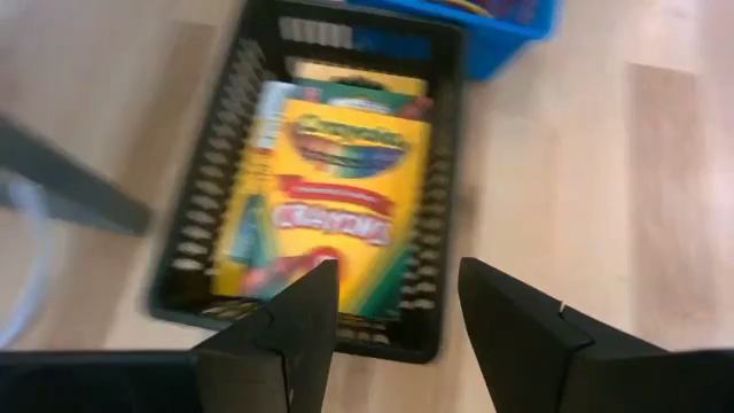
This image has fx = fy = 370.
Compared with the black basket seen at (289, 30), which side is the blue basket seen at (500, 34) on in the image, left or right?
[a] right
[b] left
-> a
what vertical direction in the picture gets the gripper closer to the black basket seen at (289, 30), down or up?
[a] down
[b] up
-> b
